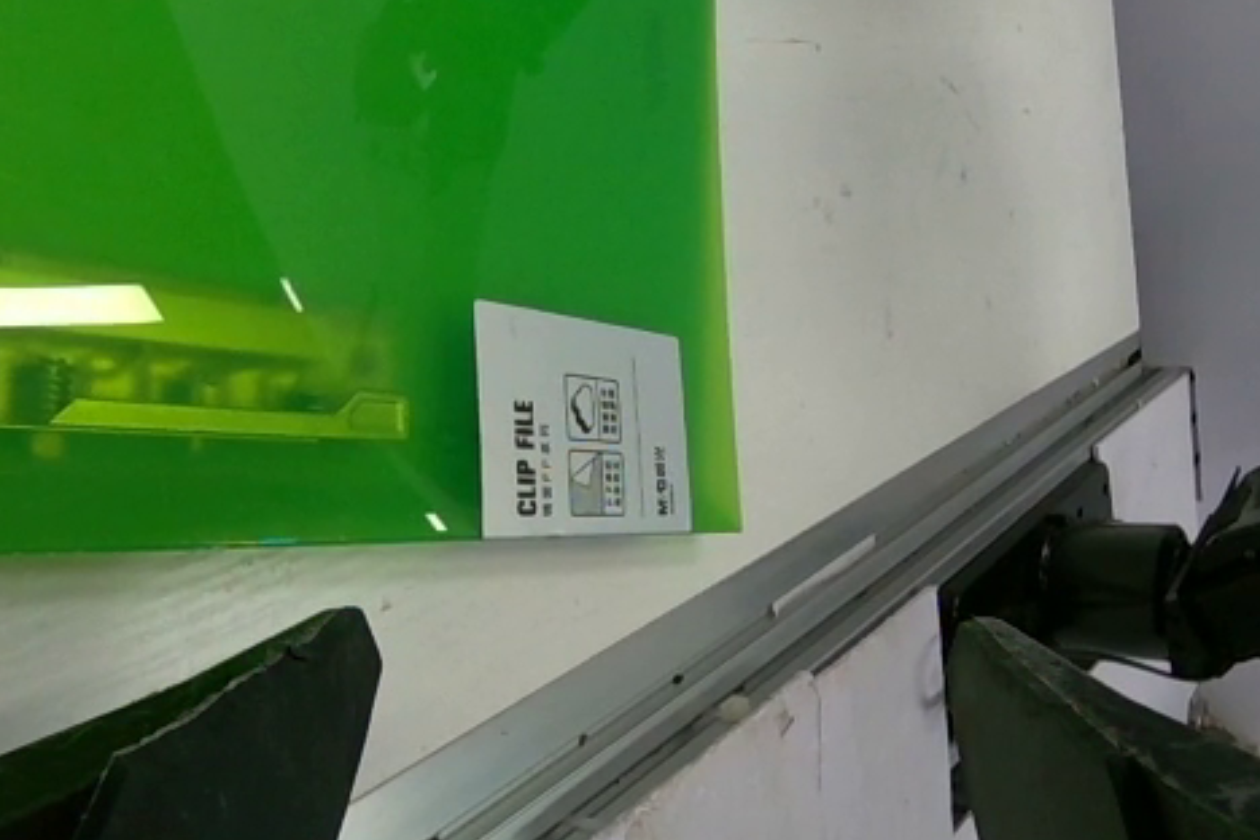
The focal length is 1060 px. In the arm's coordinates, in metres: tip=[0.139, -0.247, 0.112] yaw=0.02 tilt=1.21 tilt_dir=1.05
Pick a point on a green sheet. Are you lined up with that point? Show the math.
Green sheet: pixel (211, 133)
Where the gripper would land if it went straight down: (285, 616)
Error right in the image ≈ -0.019 m
Error up in the image ≈ 0.088 m
Image right, in the arm's axes = (cos(yaw), sin(yaw)) = (cos(0.02), sin(0.02)) = (1.000, 0.020)
Image up, in the arm's axes = (-sin(yaw), cos(yaw)) = (-0.020, 1.000)
Move = error right * image right + error up * image up = -0.019 * (1.000, 0.020) + 0.088 * (-0.020, 1.000) = (-0.021, 0.088) m
Goal = tip + move = (0.139, -0.247) + (-0.021, 0.088) = (0.118, -0.159) m
Length of the move = sqrt((-0.021)^2 + 0.088^2) = 0.090 m
Lined up (within 0.02 m)? 0.090 >= 0.02, so no
